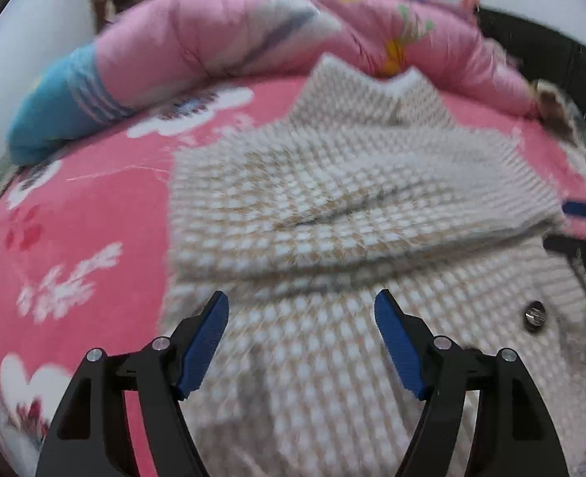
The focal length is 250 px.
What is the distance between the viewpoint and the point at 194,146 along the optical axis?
0.328 metres

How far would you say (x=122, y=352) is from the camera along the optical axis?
0.141 metres

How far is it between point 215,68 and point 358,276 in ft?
1.665

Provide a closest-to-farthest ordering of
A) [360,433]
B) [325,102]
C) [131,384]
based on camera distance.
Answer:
[131,384] < [360,433] < [325,102]

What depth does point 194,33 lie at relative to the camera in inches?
12.99

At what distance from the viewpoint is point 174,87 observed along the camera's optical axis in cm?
40.9

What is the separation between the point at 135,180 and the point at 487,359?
0.375 m

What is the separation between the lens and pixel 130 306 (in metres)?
0.165

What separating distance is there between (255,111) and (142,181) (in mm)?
229

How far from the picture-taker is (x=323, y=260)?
0.505 ft

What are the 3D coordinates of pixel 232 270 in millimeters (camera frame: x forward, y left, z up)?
(154, 38, -20)

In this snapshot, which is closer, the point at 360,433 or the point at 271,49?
the point at 360,433

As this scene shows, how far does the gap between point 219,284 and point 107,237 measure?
165 millimetres

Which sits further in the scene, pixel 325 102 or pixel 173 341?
pixel 325 102

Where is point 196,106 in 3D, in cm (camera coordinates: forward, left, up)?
(44.1, 20.5, 27.2)

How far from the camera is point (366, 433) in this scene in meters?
0.097

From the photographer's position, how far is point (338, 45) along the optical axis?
1.275ft

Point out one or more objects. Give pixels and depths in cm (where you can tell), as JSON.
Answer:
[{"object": "beige-and-white checked coat", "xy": [341, 201]}, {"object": "pink white-flowered sheet", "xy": [98, 201], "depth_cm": 25.7}]
